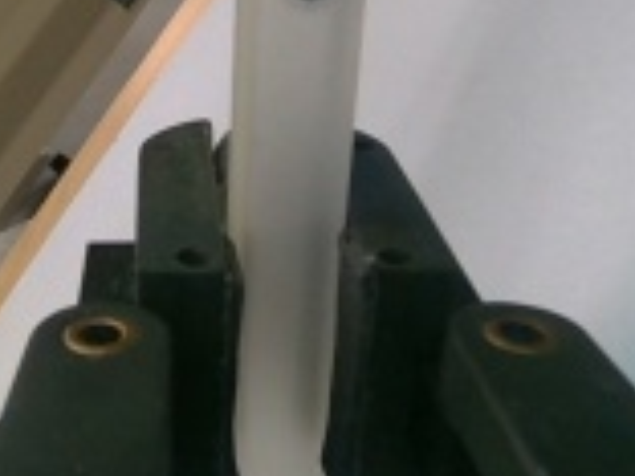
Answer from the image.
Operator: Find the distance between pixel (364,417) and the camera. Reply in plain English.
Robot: Pixel (364,417) sits about 8 cm away.
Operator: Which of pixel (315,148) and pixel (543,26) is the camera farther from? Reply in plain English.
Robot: Pixel (543,26) is the more distant one.
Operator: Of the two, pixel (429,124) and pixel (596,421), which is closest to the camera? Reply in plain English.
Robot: Pixel (596,421) is closest.
